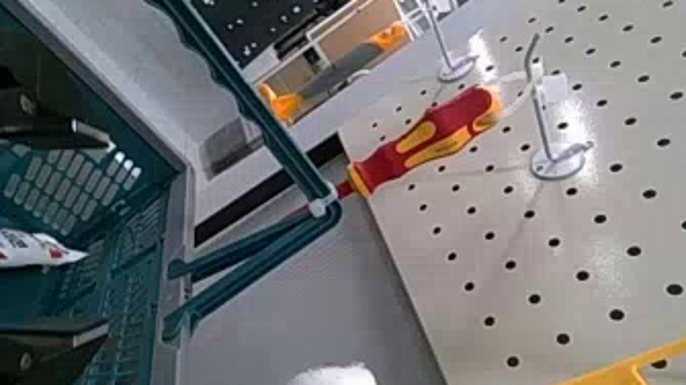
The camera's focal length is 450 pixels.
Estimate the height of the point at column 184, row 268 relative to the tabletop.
5.9 in
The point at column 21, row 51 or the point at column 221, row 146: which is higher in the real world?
The point at column 21, row 51
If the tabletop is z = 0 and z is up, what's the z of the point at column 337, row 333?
0.0 in
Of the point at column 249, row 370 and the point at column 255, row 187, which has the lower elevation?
The point at column 249, row 370
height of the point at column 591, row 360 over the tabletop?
1.3 in
